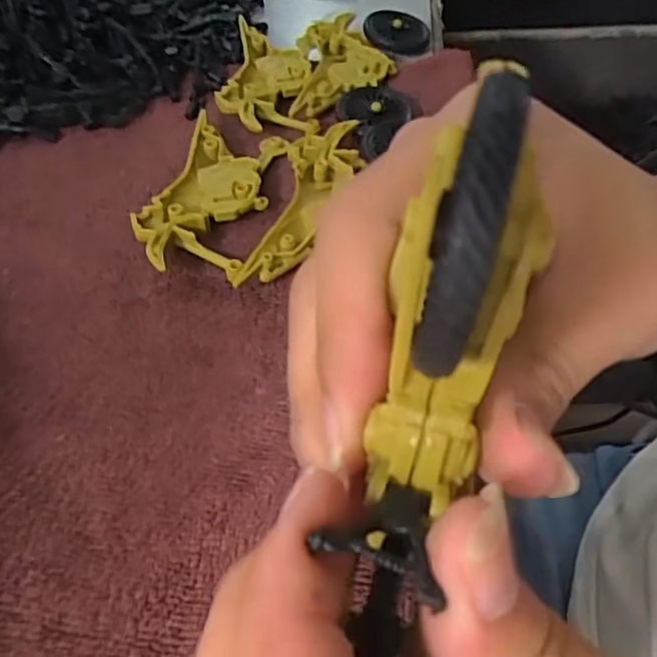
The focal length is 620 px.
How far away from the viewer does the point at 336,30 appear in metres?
0.352

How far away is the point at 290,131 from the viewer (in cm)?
31.6

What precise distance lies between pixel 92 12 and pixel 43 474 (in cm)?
27.9

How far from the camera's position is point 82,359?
0.232 meters

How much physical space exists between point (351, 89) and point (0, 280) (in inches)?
7.54

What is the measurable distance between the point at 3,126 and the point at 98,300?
0.132 m

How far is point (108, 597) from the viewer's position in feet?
0.586

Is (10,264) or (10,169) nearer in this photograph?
(10,264)

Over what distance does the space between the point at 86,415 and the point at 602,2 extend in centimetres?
115.4

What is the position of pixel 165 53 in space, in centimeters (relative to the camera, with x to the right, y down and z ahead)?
(-9.0, -15.2, 34.4)

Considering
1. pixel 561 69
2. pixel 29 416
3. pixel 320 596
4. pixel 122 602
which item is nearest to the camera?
pixel 320 596

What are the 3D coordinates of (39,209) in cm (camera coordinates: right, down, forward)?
(-13.2, -5.4, 28.4)

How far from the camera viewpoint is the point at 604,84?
0.679 meters

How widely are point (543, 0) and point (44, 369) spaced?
1081 mm

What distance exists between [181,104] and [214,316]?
15.6cm

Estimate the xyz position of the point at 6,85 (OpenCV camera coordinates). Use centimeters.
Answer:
(-16.7, -12.6, 32.2)

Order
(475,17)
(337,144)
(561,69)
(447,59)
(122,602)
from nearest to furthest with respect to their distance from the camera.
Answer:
1. (122,602)
2. (337,144)
3. (447,59)
4. (561,69)
5. (475,17)

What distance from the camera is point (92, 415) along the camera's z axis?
0.217m

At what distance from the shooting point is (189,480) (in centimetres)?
20.0

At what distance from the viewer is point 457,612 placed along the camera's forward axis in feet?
0.270

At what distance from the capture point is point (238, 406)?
0.710 feet

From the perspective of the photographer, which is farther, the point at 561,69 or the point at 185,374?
the point at 561,69

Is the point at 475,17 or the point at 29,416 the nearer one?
the point at 29,416
